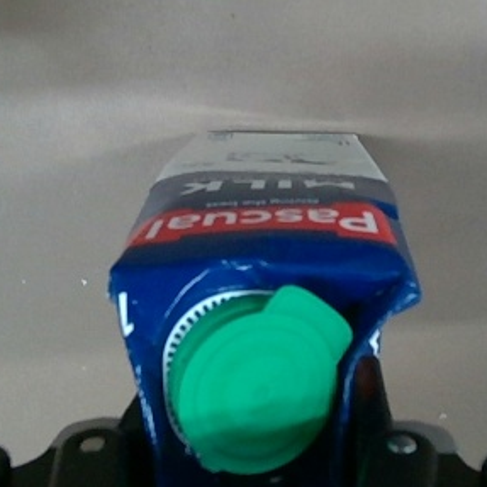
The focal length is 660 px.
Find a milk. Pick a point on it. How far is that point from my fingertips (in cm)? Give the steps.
Where the fingertips would meet: at (266, 417), depth: about 16.4 cm
Milk: at (263, 333), depth: about 11.2 cm
Ahead = object depth - fingertip depth = 11.2 - 16.4 = -5.2 cm
Right of the fingertips: about 0.3 cm
Down from the fingertips: about -3.4 cm
Distance = sqrt(ahead^2 + right^2 + down^2) = sqrt((-5.2)^2 + 0.3^2 + (-3.4)^2) = 6.2 cm
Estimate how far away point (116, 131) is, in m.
0.314
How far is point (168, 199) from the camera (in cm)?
14.9
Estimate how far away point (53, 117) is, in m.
0.312
